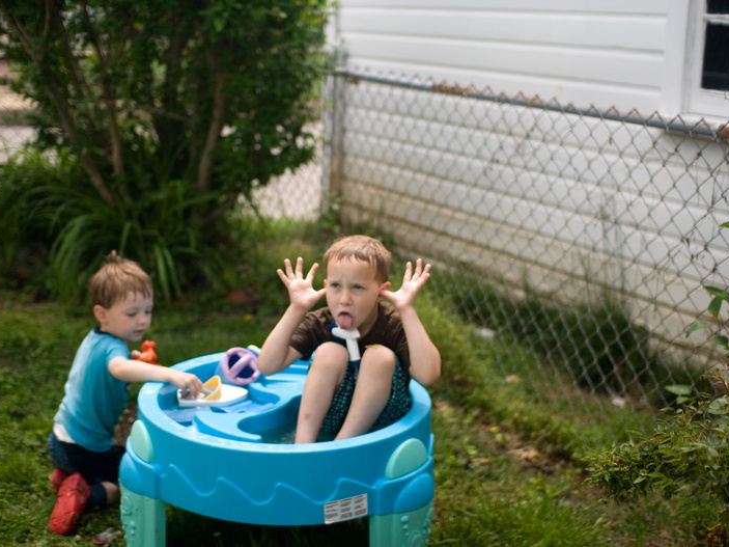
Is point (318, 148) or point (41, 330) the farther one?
point (318, 148)

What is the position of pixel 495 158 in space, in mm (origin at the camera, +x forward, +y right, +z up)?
(5541, 817, 720)

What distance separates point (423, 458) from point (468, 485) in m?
0.76

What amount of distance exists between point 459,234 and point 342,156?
1.51 metres

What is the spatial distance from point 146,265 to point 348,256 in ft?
8.84

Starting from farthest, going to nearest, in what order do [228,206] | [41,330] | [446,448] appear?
[228,206], [41,330], [446,448]

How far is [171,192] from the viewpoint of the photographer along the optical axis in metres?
5.48

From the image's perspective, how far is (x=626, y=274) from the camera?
4.74m

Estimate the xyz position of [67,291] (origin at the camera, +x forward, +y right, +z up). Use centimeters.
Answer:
(520, -176, -10)

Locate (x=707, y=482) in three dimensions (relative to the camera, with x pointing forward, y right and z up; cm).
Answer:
(239, 92, -56)

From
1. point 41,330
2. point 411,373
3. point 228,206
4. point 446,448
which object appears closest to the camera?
point 411,373

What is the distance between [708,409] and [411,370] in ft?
3.14

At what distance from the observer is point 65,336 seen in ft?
15.7

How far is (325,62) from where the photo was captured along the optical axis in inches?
249

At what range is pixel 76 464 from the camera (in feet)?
11.2

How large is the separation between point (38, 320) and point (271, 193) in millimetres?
4312

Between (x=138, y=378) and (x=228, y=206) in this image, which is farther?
(x=228, y=206)

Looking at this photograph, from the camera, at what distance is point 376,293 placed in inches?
121

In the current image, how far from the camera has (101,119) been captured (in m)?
5.32

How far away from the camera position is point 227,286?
560 cm

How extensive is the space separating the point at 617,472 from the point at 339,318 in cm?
103

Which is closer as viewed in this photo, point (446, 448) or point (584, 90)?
point (446, 448)

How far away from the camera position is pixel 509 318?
5171 millimetres
